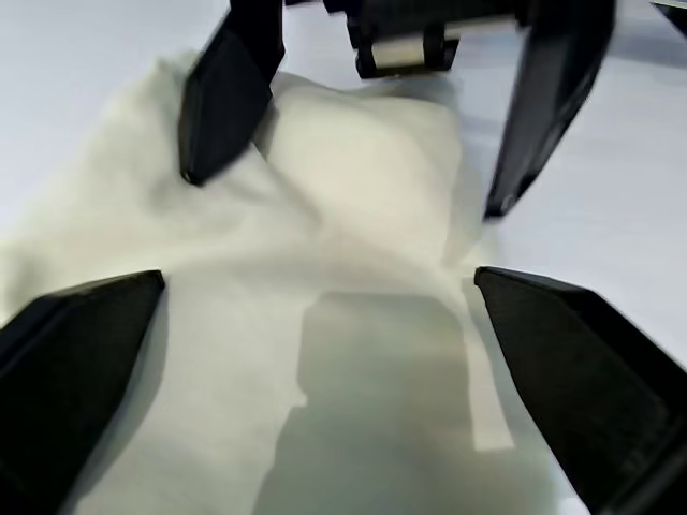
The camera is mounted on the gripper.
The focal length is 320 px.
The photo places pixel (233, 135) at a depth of 12.3 cm.
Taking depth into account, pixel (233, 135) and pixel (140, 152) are 3.6 cm apart.
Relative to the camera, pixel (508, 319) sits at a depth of 8.1 cm.
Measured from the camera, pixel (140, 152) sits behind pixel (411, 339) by 2.8 cm.
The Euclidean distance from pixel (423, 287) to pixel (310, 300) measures 3.7 cm.
